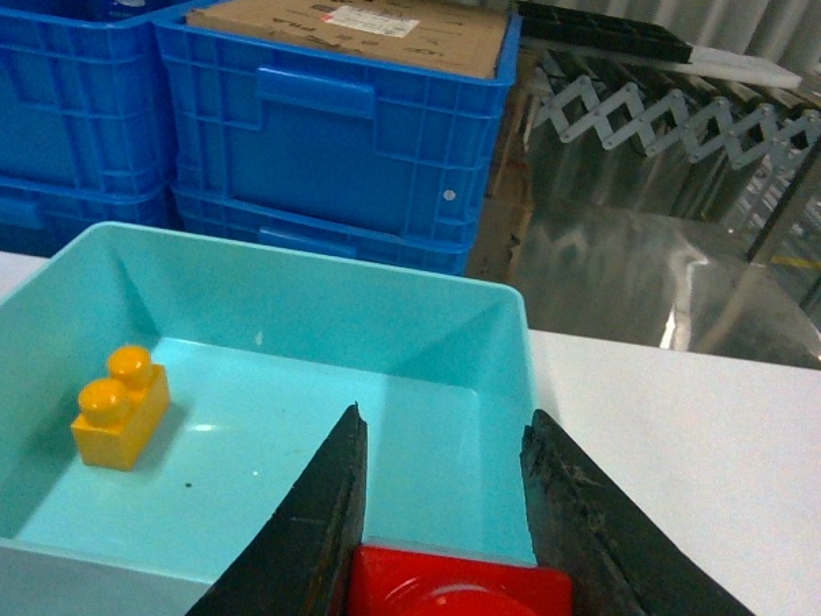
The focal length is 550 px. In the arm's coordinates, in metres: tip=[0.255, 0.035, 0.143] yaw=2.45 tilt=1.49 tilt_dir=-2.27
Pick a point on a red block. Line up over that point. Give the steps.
Red block: pixel (460, 592)
Where the gripper would land: (411, 551)
Gap right in the image: about 0.000 m
Gap up in the image: about -0.035 m
Image right, in the arm's axes = (cos(yaw), sin(yaw)) = (cos(2.45), sin(2.45)) = (-0.770, 0.638)
Image up, in the arm's axes = (-sin(yaw), cos(yaw)) = (-0.638, -0.770)
Move = gap right * image right + gap up * image up = 0.000 * (-0.770, 0.638) + (-0.035) * (-0.638, -0.770) = (0.022, 0.027) m
Target = tip + move = (0.255, 0.035) + (0.022, 0.027) = (0.277, 0.062) m
Distance to move = sqrt(0.022^2 + 0.027^2) = 0.035 m
Lined up to begin with (within 0.02 m)? 0.035 >= 0.02, so no
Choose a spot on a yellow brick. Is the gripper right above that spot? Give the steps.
Yellow brick: pixel (119, 405)
Where the gripper would land: (411, 551)
Gap right in the image: about -0.152 m
Gap up in the image: about 0.154 m
Image right, in the arm's axes = (cos(yaw), sin(yaw)) = (cos(2.45), sin(2.45)) = (-0.770, 0.638)
Image up, in the arm's axes = (-sin(yaw), cos(yaw)) = (-0.638, -0.770)
Move = gap right * image right + gap up * image up = -0.152 * (-0.770, 0.638) + 0.154 * (-0.638, -0.770) = (0.019, -0.216) m
Target = tip + move = (0.255, 0.035) + (0.019, -0.216) = (0.274, -0.181) m
Distance to move = sqrt(0.019^2 + (-0.216)^2) = 0.217 m
Lined up (within 0.02 m)? 0.217 >= 0.02, so no
